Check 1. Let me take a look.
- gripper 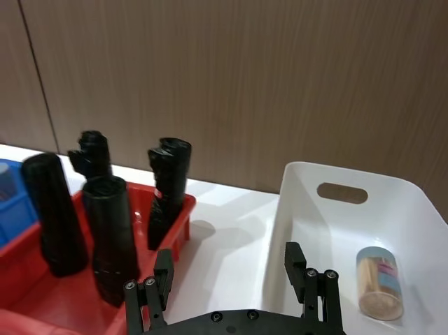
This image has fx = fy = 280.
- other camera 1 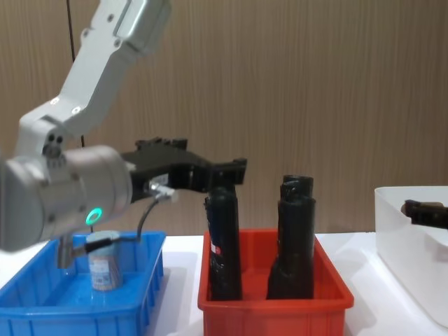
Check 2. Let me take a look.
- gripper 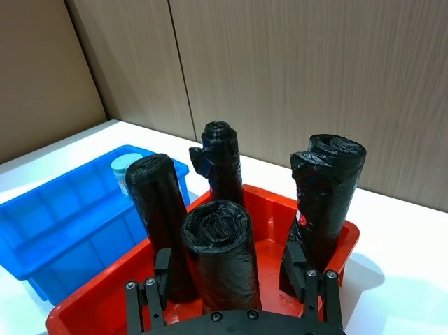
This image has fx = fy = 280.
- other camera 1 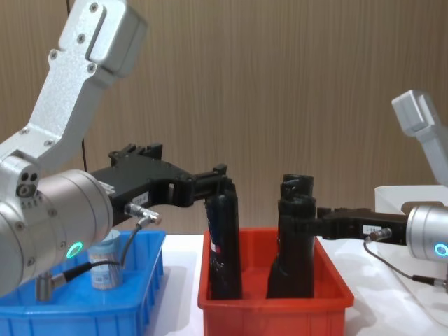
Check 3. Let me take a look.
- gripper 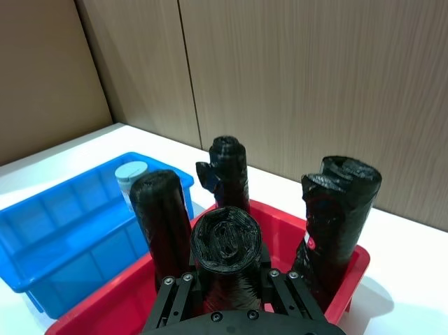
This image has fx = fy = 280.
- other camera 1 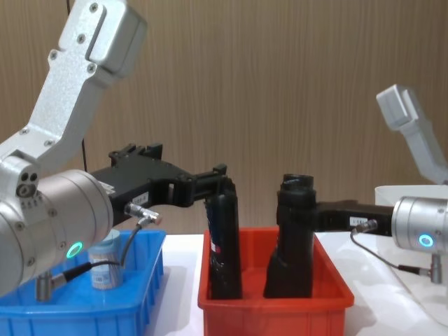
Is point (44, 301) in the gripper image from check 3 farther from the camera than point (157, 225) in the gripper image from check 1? No
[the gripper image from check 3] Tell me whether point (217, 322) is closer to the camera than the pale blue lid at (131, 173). Yes
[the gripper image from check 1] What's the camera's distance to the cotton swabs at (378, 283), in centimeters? 32.4
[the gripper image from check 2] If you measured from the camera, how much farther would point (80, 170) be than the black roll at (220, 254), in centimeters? 31.6
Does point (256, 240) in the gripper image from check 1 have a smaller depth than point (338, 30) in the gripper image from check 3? No
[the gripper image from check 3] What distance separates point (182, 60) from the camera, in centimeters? 56.6
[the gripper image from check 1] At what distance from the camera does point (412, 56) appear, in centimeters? 41.1
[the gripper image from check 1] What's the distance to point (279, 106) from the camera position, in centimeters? 49.6
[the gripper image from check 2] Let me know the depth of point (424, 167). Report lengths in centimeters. 35.9
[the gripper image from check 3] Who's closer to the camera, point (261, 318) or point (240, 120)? point (261, 318)
